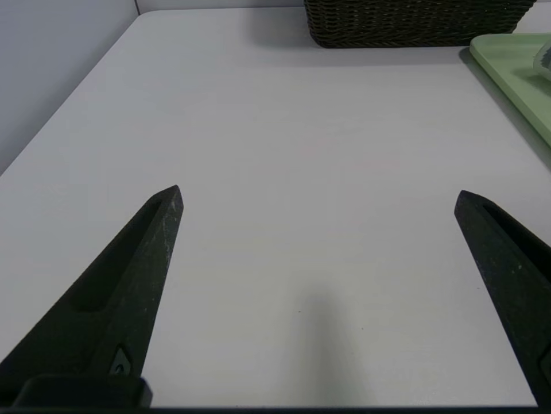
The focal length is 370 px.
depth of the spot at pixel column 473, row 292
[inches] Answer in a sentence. The distance from the camera to the spot at pixel column 473, row 292 is 7.7 in.
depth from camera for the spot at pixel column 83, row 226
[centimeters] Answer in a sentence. In camera coordinates, the spot at pixel column 83, row 226 has a depth of 24.6 cm.
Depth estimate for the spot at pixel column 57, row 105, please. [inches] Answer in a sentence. Relative to the camera, the spot at pixel column 57, row 105 sits at a depth of 15.0 in.
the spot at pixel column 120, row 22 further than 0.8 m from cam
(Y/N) N
